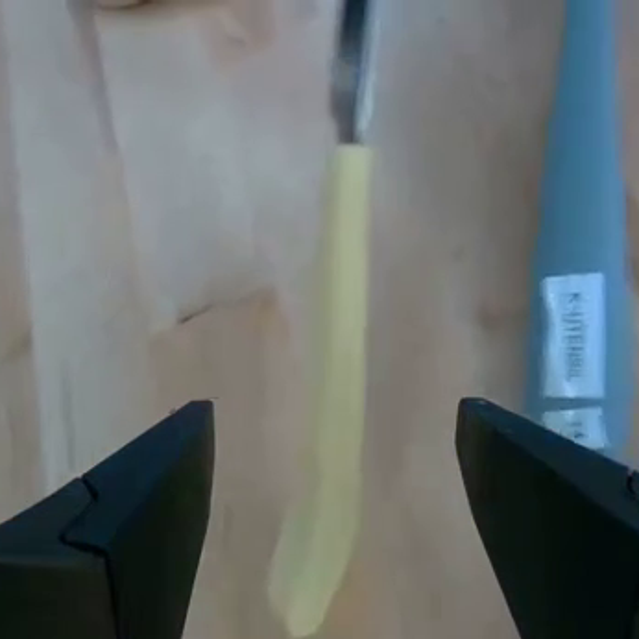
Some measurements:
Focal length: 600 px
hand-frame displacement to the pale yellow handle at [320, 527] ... 3 mm to the left, 46 mm down, 30 mm forward
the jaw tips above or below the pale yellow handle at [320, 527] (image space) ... above
